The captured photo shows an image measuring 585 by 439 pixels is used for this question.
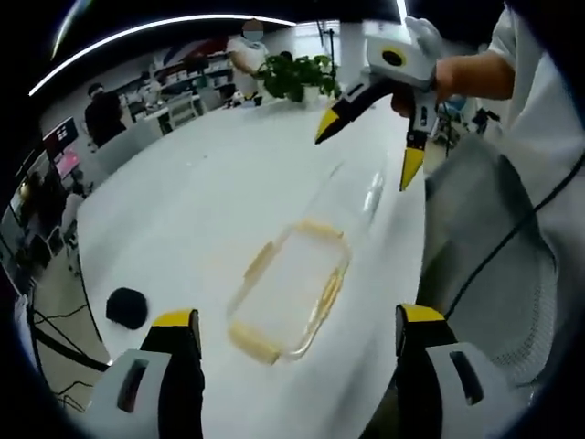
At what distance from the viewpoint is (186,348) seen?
6.0 centimetres

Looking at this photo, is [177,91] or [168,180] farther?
[177,91]

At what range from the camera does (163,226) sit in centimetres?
32.9

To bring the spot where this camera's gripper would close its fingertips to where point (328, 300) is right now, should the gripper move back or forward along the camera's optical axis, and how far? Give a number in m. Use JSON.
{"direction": "forward", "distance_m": 0.078}

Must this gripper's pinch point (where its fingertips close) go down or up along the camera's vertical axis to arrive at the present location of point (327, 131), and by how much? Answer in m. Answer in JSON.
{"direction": "up", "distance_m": 0.162}

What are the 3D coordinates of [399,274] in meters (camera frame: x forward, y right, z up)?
(0.234, 0.142, -0.075)

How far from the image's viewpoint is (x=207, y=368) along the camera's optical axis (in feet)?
0.527

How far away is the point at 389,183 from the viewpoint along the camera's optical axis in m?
0.375

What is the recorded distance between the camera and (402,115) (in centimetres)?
21.7

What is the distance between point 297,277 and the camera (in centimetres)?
24.5

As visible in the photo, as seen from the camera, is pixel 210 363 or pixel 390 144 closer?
pixel 210 363

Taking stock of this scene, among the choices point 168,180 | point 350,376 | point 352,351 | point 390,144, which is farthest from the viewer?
point 390,144

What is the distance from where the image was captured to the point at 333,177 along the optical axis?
39.4cm

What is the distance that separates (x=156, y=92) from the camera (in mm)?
2663

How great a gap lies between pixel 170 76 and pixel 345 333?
17.792 feet

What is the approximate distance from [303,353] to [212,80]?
5.925 m

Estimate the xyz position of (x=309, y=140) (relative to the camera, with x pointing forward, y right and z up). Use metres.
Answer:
(0.535, 0.036, 0.234)

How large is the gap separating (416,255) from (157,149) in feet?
3.294

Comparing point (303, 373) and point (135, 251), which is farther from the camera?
point (135, 251)

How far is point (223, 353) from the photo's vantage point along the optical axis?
0.577ft

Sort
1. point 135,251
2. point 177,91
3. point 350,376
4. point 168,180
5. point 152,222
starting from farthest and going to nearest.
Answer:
point 177,91 > point 168,180 > point 152,222 > point 135,251 > point 350,376

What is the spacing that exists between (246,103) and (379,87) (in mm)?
1007

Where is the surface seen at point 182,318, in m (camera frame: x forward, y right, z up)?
(0.079, -0.060, -0.052)

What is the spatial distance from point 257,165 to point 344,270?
1.063ft

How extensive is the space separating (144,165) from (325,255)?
76.3cm

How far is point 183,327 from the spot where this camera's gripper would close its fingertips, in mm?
74

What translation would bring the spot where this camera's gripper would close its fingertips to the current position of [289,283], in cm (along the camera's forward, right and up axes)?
(11.6, -0.8, -3.1)
